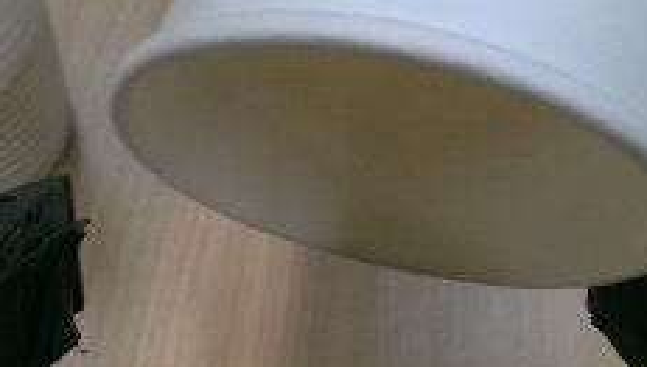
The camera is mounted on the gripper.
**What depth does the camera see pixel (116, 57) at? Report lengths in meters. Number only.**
0.221

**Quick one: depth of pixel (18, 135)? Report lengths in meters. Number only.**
0.168

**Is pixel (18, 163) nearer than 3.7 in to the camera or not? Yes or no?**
No.

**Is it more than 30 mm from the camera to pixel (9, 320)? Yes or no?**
Yes.

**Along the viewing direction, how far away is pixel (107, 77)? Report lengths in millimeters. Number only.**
217

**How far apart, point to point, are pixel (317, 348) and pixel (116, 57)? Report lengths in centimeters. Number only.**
12.8

